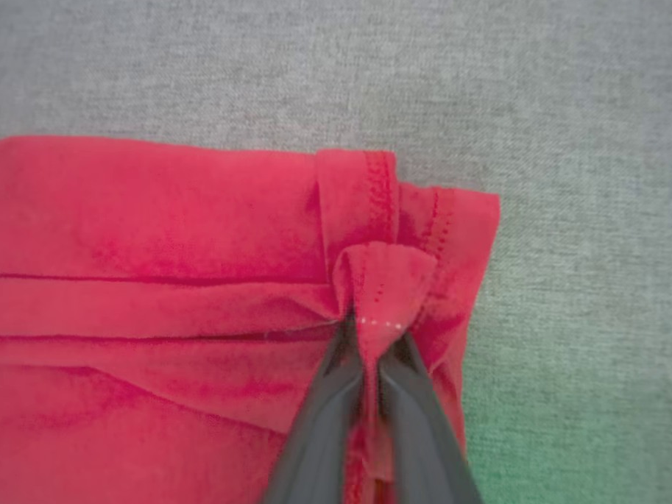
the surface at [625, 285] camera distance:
9 cm
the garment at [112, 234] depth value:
11 cm
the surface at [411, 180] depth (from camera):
11 cm
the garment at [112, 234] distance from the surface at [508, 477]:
13 cm
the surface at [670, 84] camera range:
10 cm
